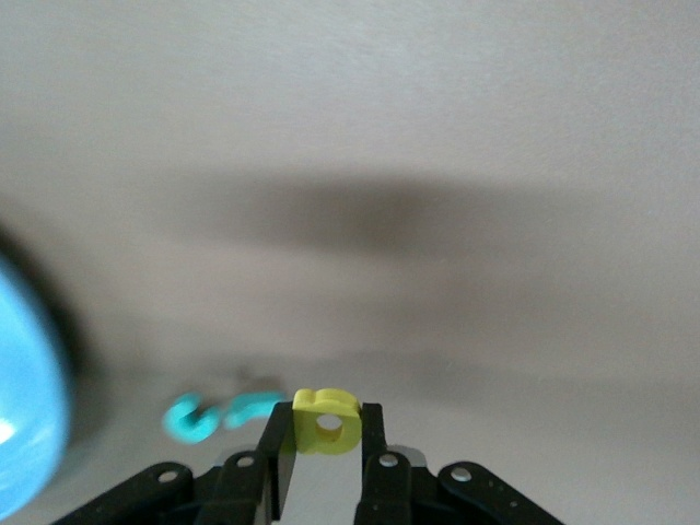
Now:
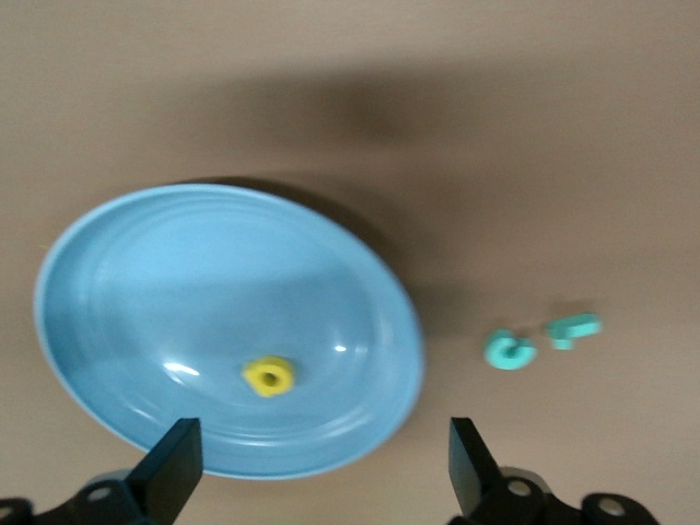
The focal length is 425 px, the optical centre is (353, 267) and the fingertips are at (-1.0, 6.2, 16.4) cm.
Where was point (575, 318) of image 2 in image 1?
[256, 395]
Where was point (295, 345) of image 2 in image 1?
out of view
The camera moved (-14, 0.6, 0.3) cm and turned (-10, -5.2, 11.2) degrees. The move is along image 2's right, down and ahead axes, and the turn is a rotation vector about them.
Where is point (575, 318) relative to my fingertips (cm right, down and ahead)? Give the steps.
In image 1: (256, 395)
Lens distortion: small
Without the rotation = (256, 395) rotated by (10, 5.2, -11.2) degrees = (317, 328)
Parallax in x = 317 - 575 = -258 px
Pixels from centre = 317 - 353 = -36 px
Depth = (focal length * move right - pixels from centre * move ahead) / parallax = (425 * (-14) - (-36) * 0.3) / (-258) = (-5950 - (-10.8)) / (-258) = -5939.2 / (-258) = 23.0 cm
Right of the camera = (x - centre x) * depth / focal length = (575 - 353) * 23.0 / 425 = 12.0 cm
Down from the camera = (y - centre y) * depth / focal length = (318 - 267) * 23.0 / 425 = 2.8 cm
From the fingertips = (right, down, depth) - fingertips = (12.0, 2.8, 23.0) - (-1.0, 6.2, 16.4) = (13.0, -3.4, 6.6) cm
Between the fingers? no
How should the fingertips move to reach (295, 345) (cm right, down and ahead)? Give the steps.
In image 1: out of view, so can't triangulate
Depth by eye: about 24.2 cm
Right of the camera = (x - centre x) * depth / focal length = (295 - 353) * 24.2 / 425 = -3.3 cm
Down from the camera = (y - centre y) * depth / focal length = (345 - 267) * 24.2 / 425 = 4.4 cm
From the fingertips = (right, down, depth) - fingertips = (-3.3, 4.4, 24.2) - (-1.0, 6.2, 16.4) = (-2.3, -1.8, 7.8) cm
Between the fingers? no
